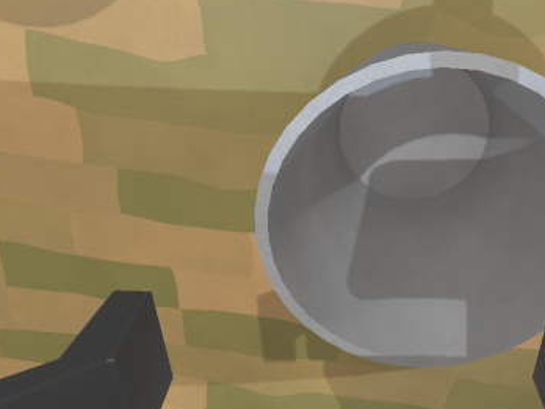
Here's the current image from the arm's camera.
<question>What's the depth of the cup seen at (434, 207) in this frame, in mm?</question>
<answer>Around 182 mm.</answer>
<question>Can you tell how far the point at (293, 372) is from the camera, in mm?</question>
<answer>Around 245 mm.</answer>
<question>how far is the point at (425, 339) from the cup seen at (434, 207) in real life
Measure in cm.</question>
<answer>Around 5.9 cm.</answer>
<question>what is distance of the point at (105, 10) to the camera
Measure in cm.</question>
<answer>Around 18.5 cm.</answer>
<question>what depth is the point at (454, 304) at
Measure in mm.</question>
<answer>Around 145 mm.</answer>
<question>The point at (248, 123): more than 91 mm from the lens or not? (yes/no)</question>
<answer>Yes.</answer>
